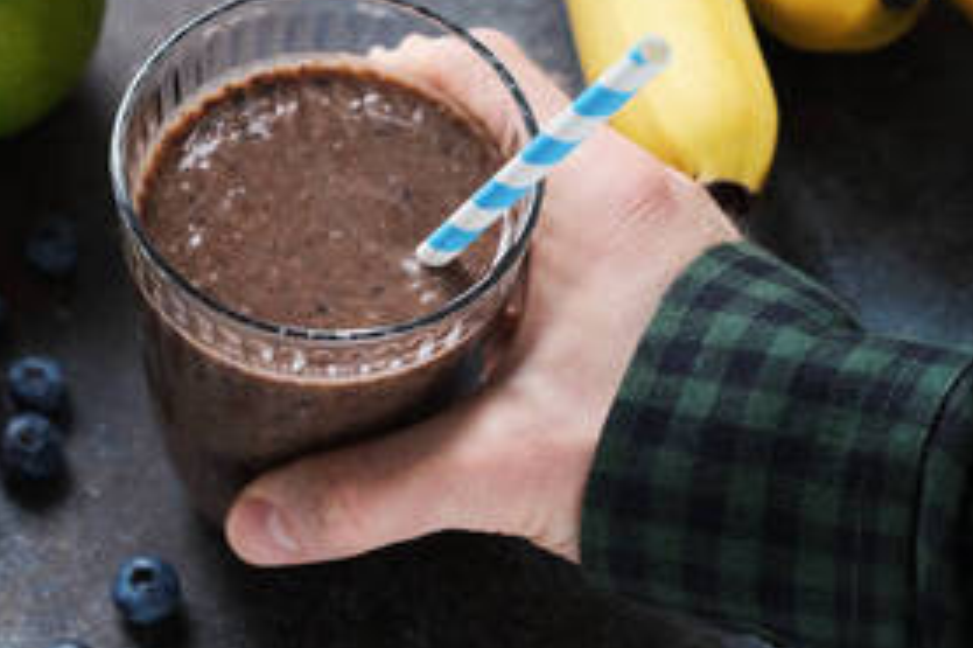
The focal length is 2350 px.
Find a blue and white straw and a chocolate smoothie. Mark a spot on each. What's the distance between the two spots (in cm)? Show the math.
Blue and white straw: pixel (547, 152), depth ≈ 42.6 cm
Chocolate smoothie: pixel (306, 260), depth ≈ 47.8 cm
Difference in the image plane ≈ 4.7 cm
Depth difference = 47.8 - 42.6 = 5.2 cm
Straight-line distance = sqrt(difference in the image plane^2 + depth difference^2) = sqrt(4.7^2 + 5.2^2) = 7.0 cm
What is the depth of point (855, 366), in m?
0.455
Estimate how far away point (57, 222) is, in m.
0.577
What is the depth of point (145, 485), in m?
0.551
